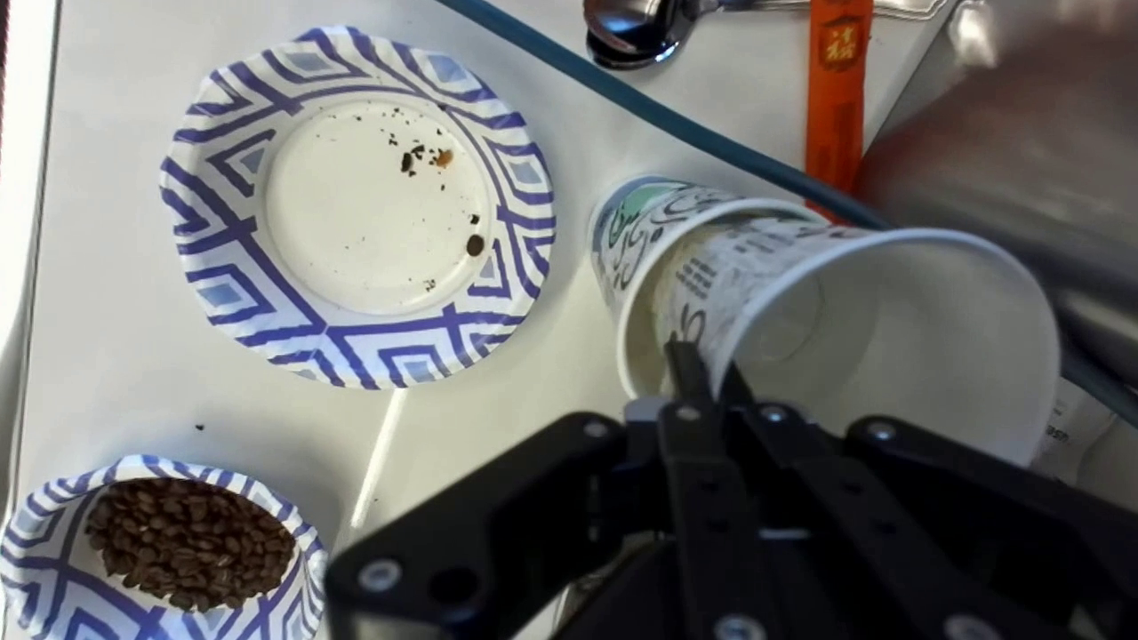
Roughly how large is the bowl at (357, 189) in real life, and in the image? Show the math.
Actual size ≈ 14.8 cm
Edge pixels: (168, 156), (548, 265)
Apparent size = sqrt((548 - 168)^2 + (265 - 156)^2) = 395 px
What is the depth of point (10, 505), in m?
0.334
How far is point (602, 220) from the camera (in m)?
0.302
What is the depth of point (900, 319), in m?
0.218
